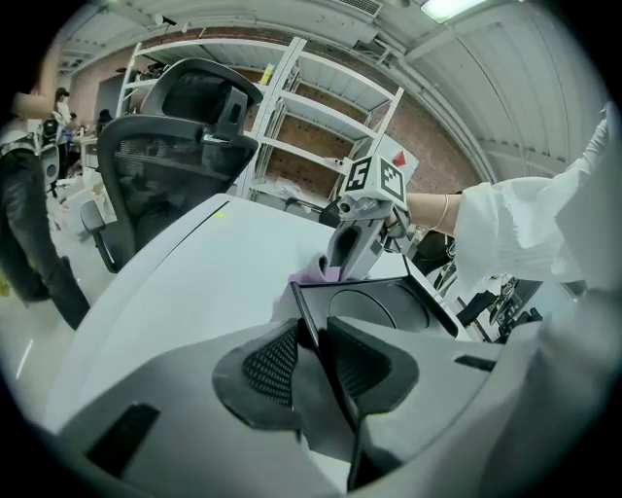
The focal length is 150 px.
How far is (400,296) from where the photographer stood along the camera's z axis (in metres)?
0.175

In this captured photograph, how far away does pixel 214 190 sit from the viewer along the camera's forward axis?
499mm

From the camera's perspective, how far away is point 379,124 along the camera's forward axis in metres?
1.105

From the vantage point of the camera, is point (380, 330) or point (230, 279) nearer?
point (380, 330)

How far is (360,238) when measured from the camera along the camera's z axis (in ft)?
0.675

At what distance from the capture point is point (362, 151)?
4.573ft

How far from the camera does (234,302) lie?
0.171m

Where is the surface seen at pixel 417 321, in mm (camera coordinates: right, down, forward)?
(131, 93, 150)

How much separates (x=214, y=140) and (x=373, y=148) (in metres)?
1.365

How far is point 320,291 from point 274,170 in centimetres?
204.2

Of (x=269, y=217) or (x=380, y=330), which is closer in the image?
(x=380, y=330)

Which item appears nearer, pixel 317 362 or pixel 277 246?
pixel 317 362

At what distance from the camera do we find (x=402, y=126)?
155.3 cm

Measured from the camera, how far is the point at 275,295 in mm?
209

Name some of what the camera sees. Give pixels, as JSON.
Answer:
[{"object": "office chair", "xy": [184, 137]}]

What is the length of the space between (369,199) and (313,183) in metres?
1.928

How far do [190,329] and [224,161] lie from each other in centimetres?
50.7

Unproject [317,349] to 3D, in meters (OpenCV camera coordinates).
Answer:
(0.003, 0.073, 0.093)
